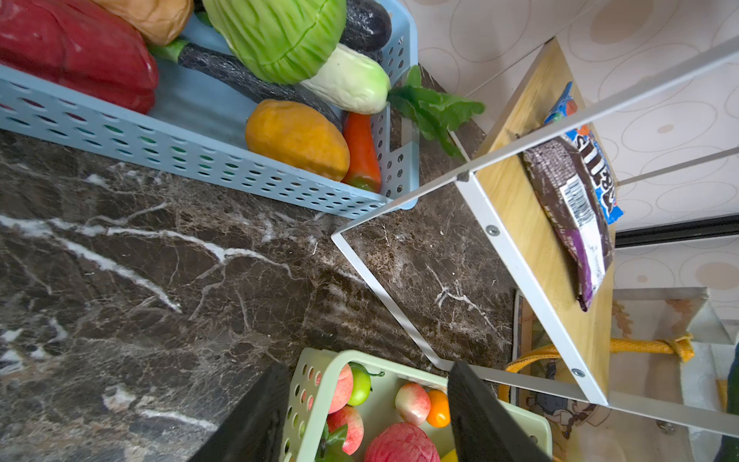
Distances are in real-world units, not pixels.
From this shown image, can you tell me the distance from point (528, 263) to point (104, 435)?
27.7 cm

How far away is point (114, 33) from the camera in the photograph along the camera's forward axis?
0.15m

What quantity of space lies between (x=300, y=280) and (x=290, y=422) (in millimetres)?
103

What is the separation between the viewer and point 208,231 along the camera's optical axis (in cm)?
20.7

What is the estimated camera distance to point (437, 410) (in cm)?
27.1

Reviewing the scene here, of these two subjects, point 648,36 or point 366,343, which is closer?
point 366,343

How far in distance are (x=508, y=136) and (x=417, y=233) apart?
0.594ft

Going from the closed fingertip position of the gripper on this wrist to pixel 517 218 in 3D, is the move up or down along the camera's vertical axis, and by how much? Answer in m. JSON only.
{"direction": "up", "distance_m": 0.059}

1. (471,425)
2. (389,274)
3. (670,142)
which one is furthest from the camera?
(670,142)

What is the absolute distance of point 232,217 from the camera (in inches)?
8.65

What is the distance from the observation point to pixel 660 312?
0.29m

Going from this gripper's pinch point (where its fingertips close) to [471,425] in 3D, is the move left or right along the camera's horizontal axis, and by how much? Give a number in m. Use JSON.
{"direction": "right", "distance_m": 0.032}

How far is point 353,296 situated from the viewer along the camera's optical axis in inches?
10.69

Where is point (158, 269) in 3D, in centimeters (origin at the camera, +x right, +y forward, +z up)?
(-14.9, 18.6, -2.5)

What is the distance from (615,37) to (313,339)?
20.68 inches

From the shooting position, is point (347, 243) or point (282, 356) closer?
point (282, 356)

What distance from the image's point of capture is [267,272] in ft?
0.75

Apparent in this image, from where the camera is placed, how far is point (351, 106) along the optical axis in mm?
249

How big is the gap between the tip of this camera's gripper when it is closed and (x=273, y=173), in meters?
0.14

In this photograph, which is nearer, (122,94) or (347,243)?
(122,94)

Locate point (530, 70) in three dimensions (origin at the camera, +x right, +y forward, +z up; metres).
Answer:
(0.156, 0.245, 0.144)

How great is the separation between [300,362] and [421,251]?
0.640 feet

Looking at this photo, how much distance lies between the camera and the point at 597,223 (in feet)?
0.58

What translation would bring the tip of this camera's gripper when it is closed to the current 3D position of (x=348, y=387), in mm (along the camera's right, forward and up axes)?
(-13, 109, -64)

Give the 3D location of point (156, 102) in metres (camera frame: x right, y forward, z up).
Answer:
(-0.161, 0.198, 0.092)

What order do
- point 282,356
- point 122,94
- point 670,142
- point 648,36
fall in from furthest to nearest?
point 670,142
point 648,36
point 282,356
point 122,94

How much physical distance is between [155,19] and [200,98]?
5.1 centimetres
